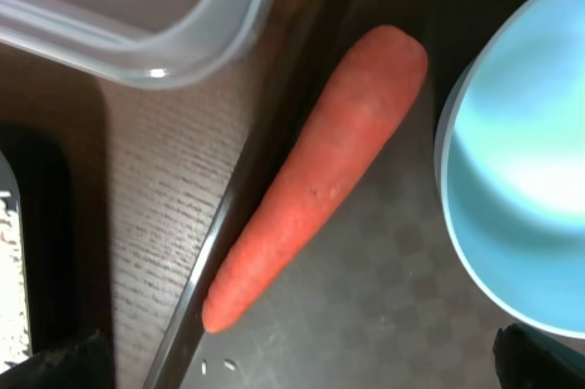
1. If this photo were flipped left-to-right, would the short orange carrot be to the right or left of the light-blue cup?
right
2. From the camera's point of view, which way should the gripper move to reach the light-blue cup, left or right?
right
